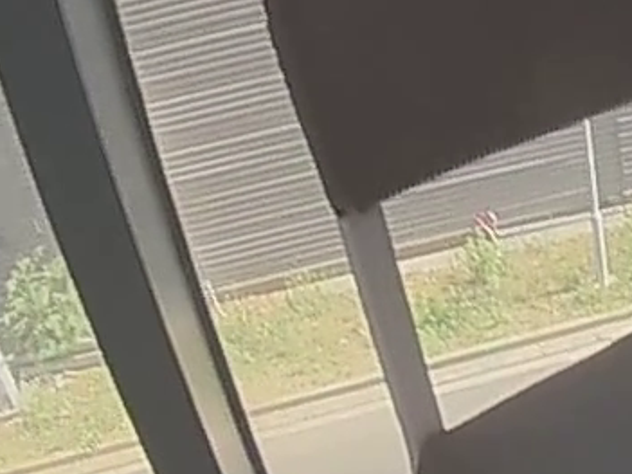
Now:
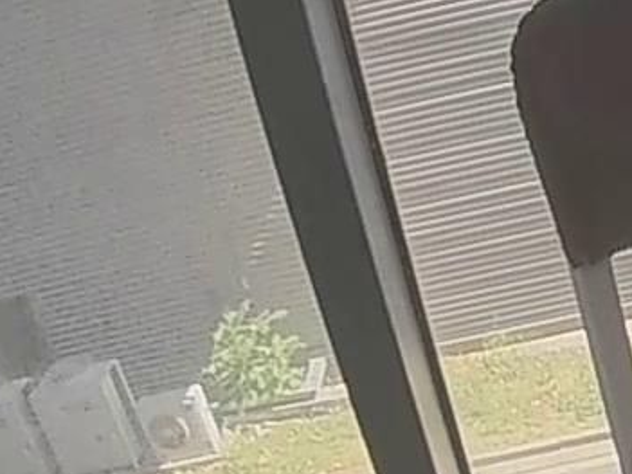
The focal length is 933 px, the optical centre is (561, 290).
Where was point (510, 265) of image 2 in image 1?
[303, 202]
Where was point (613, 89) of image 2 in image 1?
[380, 8]
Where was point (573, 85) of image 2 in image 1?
[333, 4]
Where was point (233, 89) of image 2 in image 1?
out of view
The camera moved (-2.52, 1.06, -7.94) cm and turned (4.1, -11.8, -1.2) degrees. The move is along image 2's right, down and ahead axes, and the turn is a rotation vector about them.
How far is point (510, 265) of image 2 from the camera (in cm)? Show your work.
In image 1: (303, 202)
Lens distortion: small
Corrected for the turn = (303, 202) rotated by (-4.1, 11.8, 1.2) degrees = (503, 268)
Parallax in x = 503 − 510 = -7 px, too small to triangulate
Estimated depth ≈ 104.5 cm
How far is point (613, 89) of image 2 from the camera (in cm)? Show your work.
In image 1: (380, 8)
Lens distortion: too large to triangulate
Estimated depth ≈ 60.3 cm
